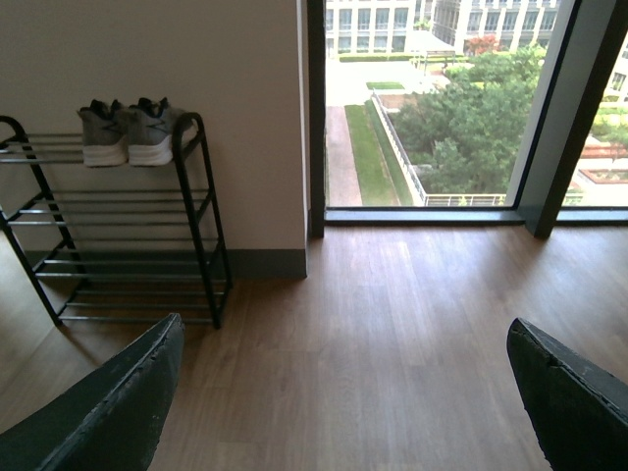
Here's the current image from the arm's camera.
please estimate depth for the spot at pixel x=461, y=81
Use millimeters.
~1317 millimeters
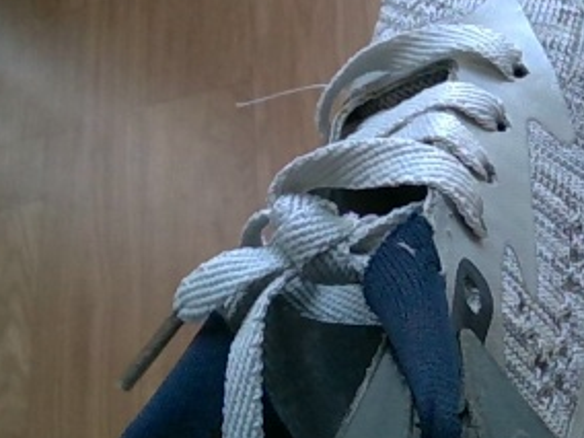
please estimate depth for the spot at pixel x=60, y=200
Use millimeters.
~760 millimeters
